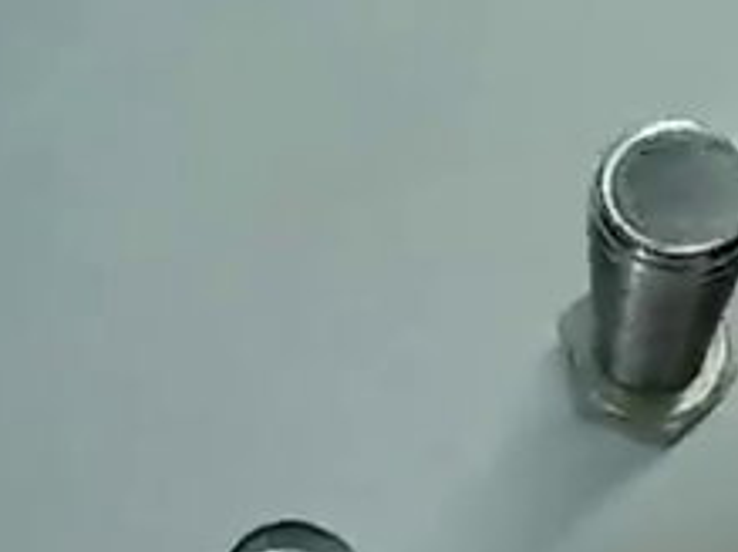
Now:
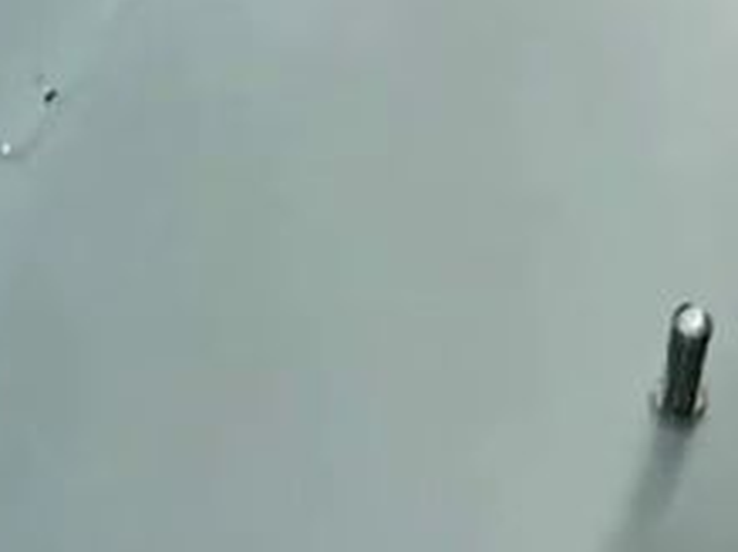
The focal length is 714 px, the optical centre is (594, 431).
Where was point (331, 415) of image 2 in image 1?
out of view
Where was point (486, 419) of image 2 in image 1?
[647, 10]
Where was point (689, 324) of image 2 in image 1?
out of view
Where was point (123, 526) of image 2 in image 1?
[182, 12]
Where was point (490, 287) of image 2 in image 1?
out of view
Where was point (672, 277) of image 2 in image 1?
out of view
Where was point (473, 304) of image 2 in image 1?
out of view
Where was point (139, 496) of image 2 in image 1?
out of view
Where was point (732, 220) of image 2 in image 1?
out of view
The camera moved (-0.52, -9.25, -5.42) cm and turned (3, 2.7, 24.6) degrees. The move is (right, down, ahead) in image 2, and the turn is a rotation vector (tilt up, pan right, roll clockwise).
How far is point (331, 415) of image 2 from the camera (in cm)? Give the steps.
Match in image 1: out of view, so can't triangulate
Depth by eye ≈ 22.6 cm
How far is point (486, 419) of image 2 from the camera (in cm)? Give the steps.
Match in image 1: (647, 10)
Lens distortion: too large to triangulate
Depth by eye ≈ 22.3 cm
